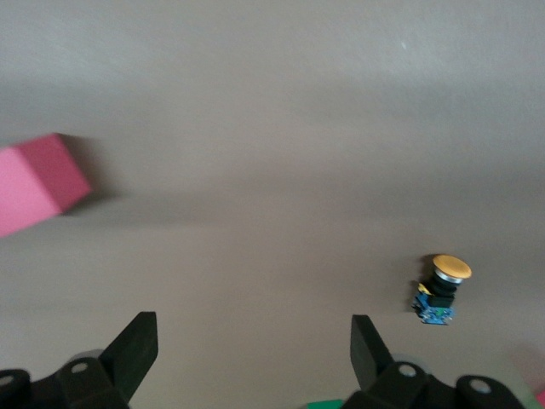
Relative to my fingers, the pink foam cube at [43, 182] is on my left.
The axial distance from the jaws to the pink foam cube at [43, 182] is 9.7 cm.
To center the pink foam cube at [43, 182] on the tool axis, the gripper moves 17.1 cm to the left and 7.4 cm up.
